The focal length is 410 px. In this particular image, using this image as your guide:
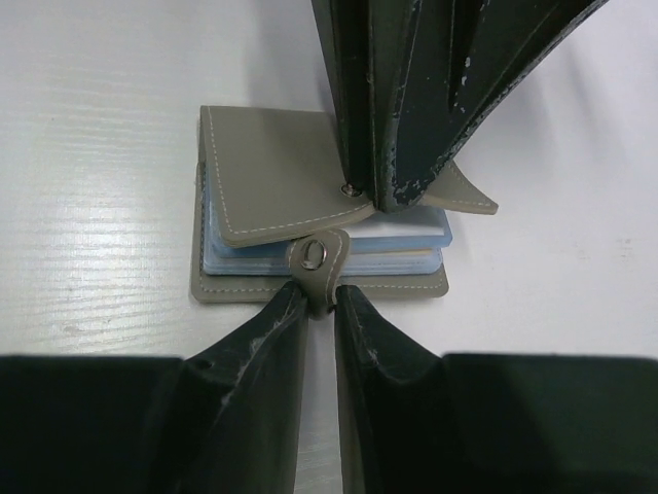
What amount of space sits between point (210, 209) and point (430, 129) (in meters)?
0.08

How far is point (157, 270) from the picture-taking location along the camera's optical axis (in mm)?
154

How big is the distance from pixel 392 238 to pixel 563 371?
12.2 cm

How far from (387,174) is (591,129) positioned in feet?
0.60

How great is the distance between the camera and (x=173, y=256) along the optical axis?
6.17 inches

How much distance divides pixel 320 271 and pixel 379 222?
0.109ft

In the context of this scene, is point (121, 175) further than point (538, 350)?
No

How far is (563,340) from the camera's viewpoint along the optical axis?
0.637 ft

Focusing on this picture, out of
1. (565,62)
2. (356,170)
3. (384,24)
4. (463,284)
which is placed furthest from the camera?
(565,62)

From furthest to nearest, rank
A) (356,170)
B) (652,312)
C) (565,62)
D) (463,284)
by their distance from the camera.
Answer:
(565,62)
(652,312)
(463,284)
(356,170)

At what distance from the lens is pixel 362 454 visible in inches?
2.51

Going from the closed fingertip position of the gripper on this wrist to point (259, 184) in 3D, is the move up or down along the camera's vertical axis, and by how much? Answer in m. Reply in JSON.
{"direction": "up", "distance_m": 0.039}

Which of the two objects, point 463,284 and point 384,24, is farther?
point 463,284

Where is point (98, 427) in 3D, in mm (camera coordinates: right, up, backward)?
(-17, -14, -30)

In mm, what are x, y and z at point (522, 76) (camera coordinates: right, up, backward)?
(60, 51, -122)

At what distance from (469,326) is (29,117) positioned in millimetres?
202

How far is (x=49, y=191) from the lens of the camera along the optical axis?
151mm

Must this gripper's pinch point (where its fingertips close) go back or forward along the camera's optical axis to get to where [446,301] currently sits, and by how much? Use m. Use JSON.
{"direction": "forward", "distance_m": 0.034}

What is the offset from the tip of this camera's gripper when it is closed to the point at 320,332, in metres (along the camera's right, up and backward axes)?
(0.000, -0.017, -0.014)

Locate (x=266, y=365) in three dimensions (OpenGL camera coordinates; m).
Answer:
(-0.011, -0.023, -0.075)

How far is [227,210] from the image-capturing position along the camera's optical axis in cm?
13.4

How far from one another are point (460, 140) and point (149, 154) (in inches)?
4.75

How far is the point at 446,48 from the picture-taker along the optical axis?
11.0 cm

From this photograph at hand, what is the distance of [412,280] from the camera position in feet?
0.56

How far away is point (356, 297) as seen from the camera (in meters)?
0.12

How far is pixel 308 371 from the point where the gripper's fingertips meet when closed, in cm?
3.3

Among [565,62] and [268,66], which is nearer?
[268,66]
